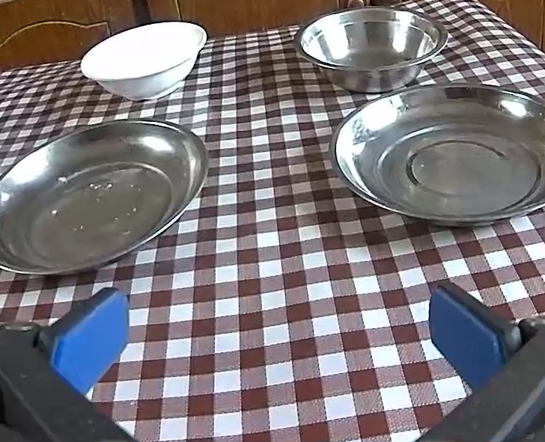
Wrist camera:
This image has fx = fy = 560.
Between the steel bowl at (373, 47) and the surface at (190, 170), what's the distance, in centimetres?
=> 29.6
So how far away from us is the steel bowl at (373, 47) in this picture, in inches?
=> 24.7
